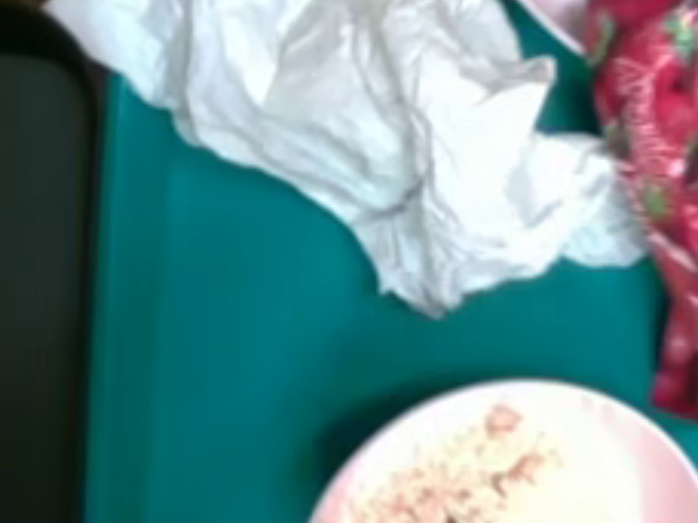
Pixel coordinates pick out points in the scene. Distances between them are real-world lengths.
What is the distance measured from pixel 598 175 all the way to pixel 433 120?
0.188 feet

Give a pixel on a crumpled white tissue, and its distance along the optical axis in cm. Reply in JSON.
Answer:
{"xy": [344, 32], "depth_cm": 25.4}

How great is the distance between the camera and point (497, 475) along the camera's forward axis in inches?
11.52

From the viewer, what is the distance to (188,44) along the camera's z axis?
0.853 ft

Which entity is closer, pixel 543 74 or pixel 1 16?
pixel 543 74

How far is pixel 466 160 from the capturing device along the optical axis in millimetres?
246

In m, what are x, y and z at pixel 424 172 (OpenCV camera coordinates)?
(0.019, -0.022, 0.251)

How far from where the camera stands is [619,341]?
0.304m

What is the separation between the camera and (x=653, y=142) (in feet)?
0.852

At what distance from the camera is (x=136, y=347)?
0.963ft

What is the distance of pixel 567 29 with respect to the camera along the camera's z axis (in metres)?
0.273

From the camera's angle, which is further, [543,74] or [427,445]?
[427,445]

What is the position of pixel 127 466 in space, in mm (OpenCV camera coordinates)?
(-63, 59, 296)

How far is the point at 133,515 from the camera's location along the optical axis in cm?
30.0

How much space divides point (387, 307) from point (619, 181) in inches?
3.09

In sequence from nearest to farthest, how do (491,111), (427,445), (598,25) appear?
(491,111), (598,25), (427,445)

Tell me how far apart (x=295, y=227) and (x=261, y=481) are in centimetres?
7.7

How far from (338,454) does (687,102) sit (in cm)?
14.5
